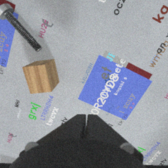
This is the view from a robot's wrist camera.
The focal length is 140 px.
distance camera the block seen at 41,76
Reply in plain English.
The camera is 138 millimetres from the block seen at 41,76.

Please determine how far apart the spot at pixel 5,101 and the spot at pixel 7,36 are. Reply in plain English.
Around 78 millimetres, point to point.

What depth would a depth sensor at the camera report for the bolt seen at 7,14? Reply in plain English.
It's roughly 142 millimetres from the lens.

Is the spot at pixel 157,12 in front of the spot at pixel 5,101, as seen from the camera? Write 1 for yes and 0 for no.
1

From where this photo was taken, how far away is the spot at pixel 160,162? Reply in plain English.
Looks like 196 millimetres.

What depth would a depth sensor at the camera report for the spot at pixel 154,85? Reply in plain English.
Roughly 159 millimetres from the viewpoint.

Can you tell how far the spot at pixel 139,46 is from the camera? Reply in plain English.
I'd say 147 millimetres.

